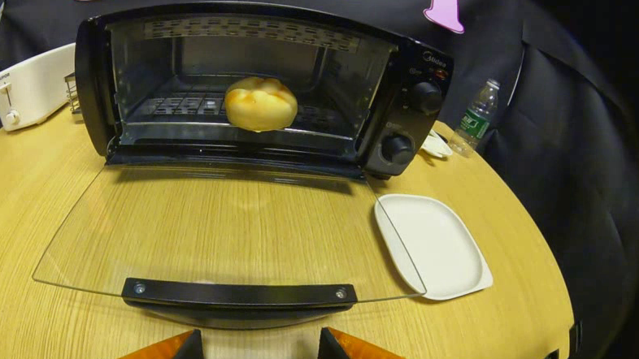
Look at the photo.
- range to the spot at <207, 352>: 11 centimeters
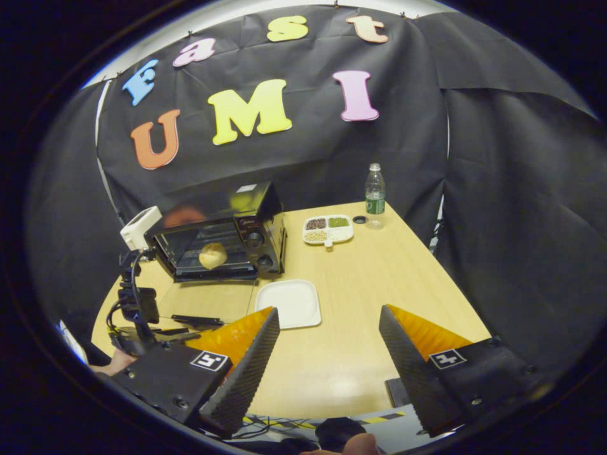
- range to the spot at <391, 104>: 66 centimeters
